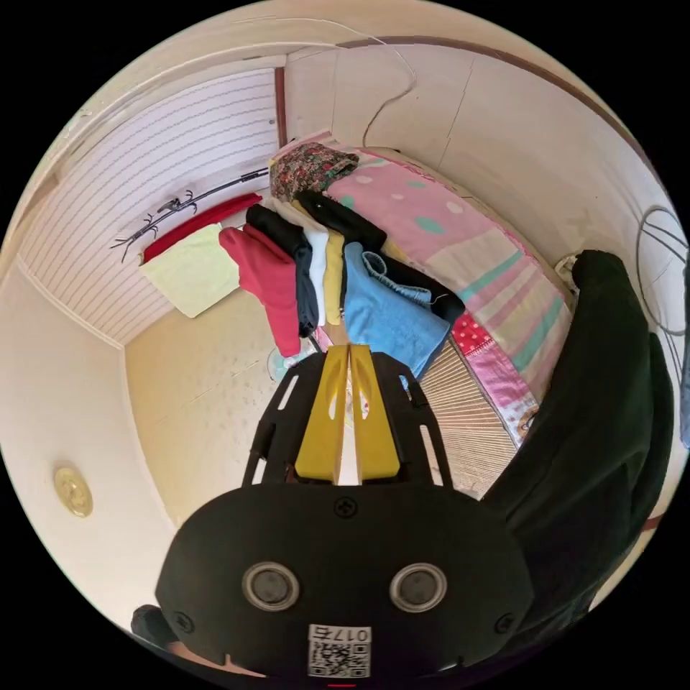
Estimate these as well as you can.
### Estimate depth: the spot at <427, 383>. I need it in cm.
58.4

